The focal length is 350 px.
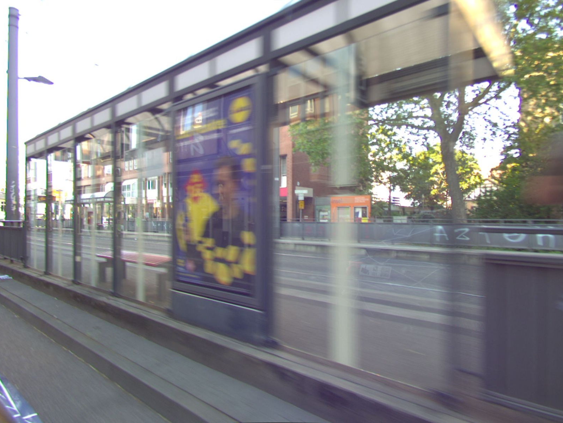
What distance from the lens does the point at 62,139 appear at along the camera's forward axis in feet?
19.1

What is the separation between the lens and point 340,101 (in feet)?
7.68

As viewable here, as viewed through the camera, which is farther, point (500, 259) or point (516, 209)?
point (516, 209)

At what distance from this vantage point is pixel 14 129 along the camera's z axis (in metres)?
8.85

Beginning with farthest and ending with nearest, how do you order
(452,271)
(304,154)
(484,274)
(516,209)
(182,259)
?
(516,209) → (182,259) → (452,271) → (484,274) → (304,154)

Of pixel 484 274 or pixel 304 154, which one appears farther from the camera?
pixel 484 274

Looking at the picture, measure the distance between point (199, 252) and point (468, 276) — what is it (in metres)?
9.12

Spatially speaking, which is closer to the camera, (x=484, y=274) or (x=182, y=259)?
(x=484, y=274)

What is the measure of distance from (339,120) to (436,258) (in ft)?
29.2

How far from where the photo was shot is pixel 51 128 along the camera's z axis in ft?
19.8

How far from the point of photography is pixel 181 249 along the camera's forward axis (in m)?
15.0

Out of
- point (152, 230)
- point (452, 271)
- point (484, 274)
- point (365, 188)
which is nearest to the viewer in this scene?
point (365, 188)

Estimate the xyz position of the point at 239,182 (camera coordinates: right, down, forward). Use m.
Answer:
(-0.35, -0.24, 2.95)

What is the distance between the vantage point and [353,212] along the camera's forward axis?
91.2 inches

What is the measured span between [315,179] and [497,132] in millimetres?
22074

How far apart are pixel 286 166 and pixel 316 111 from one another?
0.54 metres

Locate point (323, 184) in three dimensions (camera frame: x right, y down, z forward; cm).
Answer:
(29, -18, 242)

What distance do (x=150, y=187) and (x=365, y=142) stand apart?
172 feet

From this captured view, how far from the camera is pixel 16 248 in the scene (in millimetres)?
7585

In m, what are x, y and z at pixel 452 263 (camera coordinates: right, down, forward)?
(4.77, 1.40, 9.81)

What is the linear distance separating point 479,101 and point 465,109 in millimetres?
128

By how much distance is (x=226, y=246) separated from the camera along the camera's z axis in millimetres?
15924

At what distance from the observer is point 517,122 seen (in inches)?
714
